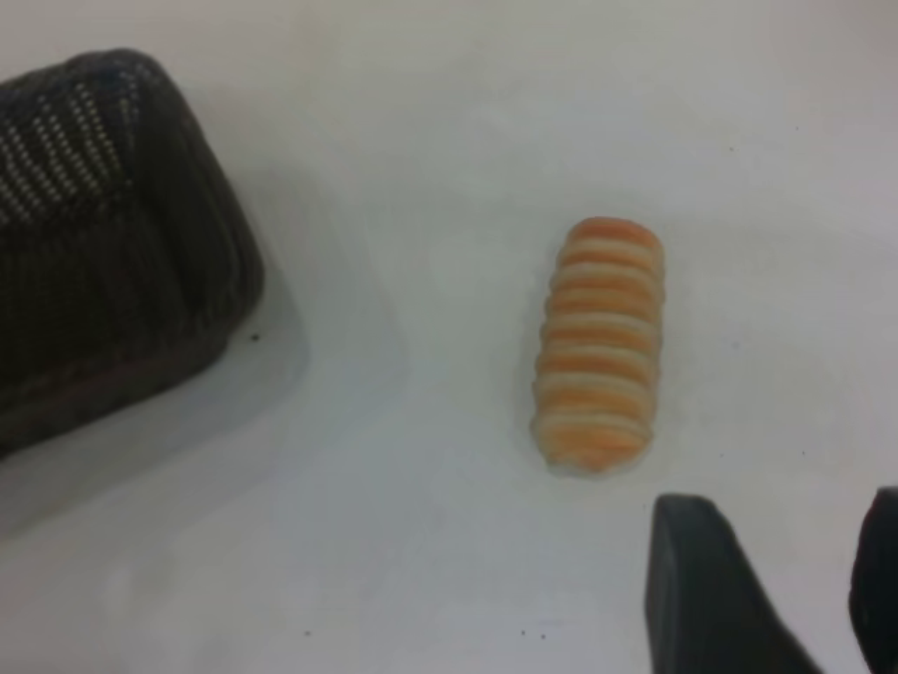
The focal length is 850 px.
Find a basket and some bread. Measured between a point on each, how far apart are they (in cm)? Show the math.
Basket: pixel (132, 266), depth ≈ 49.9 cm
Bread: pixel (597, 364), depth ≈ 43.4 cm
Gap across the image ≈ 26.4 cm
Depth gap = 49.9 - 43.4 = 6.5 cm
Straight-line distance = √(gap across the image² + depth gap²) = √(26.4² + 6.5²) = 27.2 cm
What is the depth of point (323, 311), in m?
0.51
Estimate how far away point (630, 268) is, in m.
0.46
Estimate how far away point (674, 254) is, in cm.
50.7
